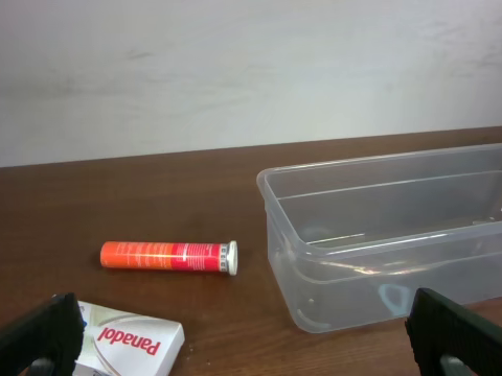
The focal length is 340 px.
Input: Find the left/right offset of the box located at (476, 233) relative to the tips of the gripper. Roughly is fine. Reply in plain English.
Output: Seen from the wrist camera, the box located at (476, 233) is offset from the fingertips by 18 centimeters to the right.
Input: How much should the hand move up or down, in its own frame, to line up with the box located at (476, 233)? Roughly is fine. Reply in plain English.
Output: In the gripper's frame, the vertical correction needed to align with the box located at (476, 233) is 7 centimeters down.
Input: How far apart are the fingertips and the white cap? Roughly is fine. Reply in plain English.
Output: From the end effector fingertips to the white cap it is 24 centimeters.
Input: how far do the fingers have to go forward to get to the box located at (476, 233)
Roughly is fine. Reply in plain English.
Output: The forward distance from the fingertips along the gripper's axis to the box located at (476, 233) is 15 centimeters.
